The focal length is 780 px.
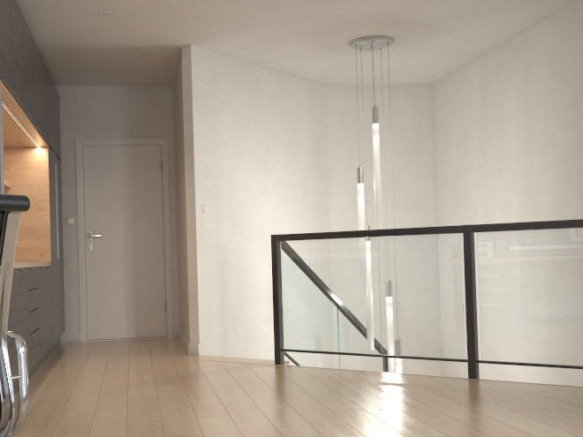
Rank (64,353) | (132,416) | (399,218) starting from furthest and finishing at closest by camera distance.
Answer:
1. (399,218)
2. (64,353)
3. (132,416)

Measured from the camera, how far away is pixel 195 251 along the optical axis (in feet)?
22.1

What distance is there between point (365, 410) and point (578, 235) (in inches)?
69.3

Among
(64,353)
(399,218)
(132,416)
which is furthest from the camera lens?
(399,218)

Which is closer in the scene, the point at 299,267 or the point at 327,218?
the point at 299,267

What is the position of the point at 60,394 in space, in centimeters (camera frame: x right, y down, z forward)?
(-146, 111, 484)

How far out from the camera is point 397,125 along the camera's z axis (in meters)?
8.86

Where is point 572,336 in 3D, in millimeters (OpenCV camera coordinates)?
(1694, 718, 4863)

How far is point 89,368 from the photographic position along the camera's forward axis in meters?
5.99

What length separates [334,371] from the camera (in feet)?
18.4

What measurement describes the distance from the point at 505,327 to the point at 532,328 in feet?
0.54

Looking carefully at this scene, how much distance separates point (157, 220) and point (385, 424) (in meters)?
4.91

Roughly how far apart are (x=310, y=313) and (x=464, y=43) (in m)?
3.01

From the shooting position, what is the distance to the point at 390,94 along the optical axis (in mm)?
8859

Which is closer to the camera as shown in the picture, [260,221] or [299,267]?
[299,267]

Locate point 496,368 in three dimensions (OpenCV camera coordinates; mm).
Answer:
(1927, 1417, 7511)

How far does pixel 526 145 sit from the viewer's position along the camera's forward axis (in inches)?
272

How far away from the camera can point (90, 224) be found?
8120 millimetres

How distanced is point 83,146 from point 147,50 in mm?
1680

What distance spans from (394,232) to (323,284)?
2.29 ft

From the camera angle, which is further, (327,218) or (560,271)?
(327,218)

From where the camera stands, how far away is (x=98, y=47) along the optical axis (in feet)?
22.1

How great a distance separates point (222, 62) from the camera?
7186 millimetres
